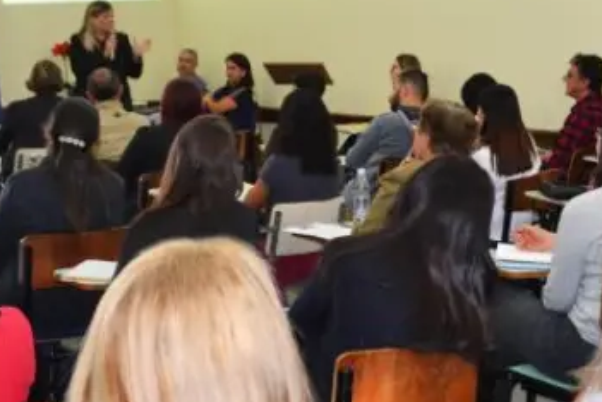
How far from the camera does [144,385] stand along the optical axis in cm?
132

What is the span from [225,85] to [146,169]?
447cm

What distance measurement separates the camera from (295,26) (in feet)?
32.7

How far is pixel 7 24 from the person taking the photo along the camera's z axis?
33.3 ft

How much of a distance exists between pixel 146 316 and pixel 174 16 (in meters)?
10.1

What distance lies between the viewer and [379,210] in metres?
3.97

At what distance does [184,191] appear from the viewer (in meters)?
3.56

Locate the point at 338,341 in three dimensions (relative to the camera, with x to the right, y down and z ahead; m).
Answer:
(0.09, 0.35, 2.98)

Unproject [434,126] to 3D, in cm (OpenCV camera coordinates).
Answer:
(45, -25, 396)

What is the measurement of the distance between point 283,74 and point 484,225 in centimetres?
636

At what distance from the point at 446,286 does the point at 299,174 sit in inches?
85.8

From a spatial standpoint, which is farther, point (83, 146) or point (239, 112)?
point (239, 112)

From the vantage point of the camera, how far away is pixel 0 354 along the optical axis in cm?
215

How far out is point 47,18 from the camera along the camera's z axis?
1036 centimetres

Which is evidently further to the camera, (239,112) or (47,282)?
(239,112)

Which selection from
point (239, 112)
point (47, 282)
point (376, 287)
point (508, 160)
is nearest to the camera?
point (376, 287)

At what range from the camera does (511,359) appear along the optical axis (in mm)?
3708

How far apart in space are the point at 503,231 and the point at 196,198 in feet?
7.07

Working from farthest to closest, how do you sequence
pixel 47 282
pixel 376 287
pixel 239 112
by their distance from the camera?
pixel 239 112
pixel 47 282
pixel 376 287

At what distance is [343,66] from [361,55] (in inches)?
8.5

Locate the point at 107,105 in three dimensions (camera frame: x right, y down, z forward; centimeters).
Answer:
(-107, -53, 652)

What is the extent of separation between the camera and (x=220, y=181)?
3.57m

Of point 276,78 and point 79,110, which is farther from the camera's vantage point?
point 276,78
